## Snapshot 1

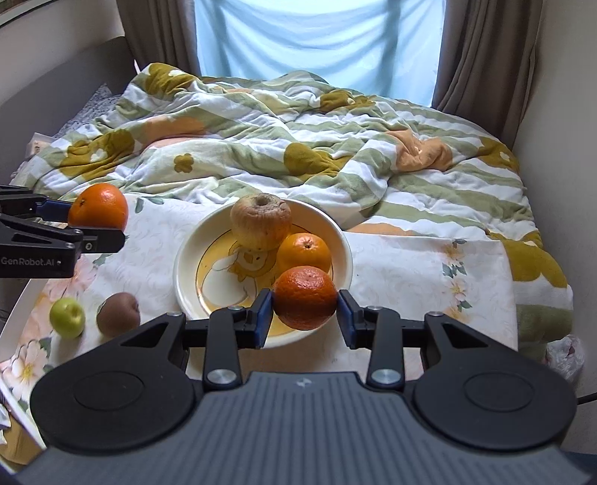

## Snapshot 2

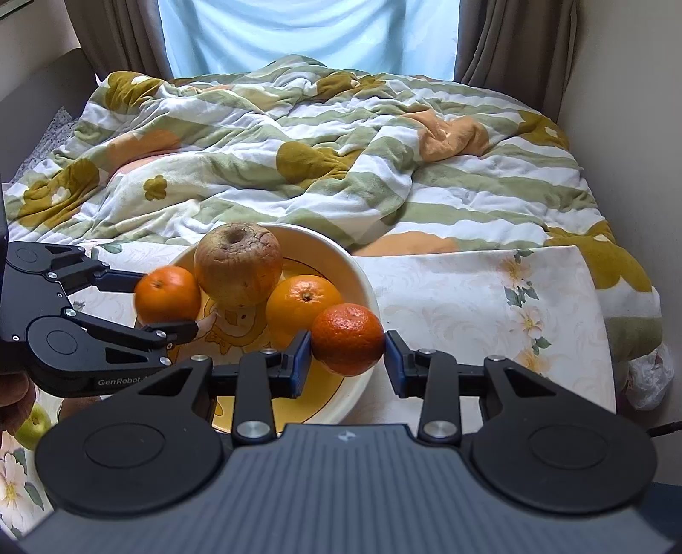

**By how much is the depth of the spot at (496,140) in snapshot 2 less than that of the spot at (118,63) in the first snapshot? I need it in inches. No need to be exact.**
15 inches

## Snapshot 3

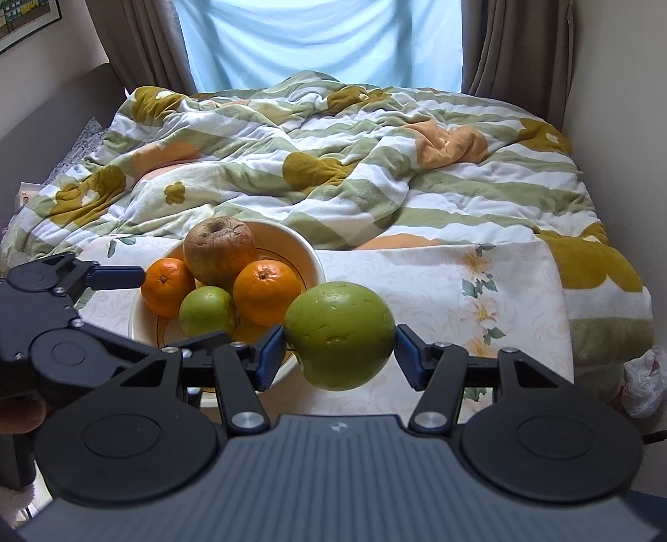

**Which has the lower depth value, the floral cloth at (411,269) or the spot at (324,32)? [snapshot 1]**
the floral cloth at (411,269)

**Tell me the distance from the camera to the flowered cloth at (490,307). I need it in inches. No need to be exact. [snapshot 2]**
10 inches

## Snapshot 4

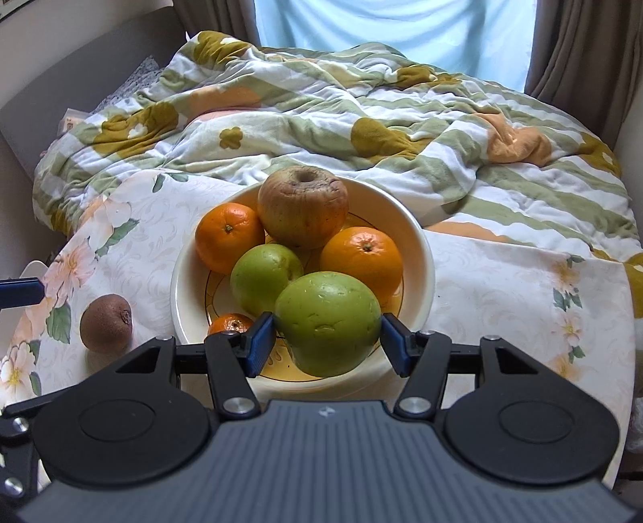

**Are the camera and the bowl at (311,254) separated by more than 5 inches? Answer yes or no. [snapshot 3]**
yes

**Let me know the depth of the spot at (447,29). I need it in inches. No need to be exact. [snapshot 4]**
37 inches

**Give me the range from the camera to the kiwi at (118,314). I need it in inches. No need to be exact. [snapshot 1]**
10 inches

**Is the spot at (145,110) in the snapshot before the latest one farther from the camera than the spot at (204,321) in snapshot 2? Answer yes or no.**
yes

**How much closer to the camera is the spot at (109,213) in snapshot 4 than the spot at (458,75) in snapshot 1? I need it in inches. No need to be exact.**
23 inches

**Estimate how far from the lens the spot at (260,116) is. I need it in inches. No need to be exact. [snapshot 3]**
33 inches

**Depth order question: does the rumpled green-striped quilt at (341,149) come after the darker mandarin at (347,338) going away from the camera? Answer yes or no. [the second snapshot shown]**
yes

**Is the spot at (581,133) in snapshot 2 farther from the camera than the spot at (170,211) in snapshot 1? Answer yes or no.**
yes

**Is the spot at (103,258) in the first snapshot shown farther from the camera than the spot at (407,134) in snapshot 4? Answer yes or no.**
no

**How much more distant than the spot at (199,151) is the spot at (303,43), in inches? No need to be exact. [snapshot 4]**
23 inches

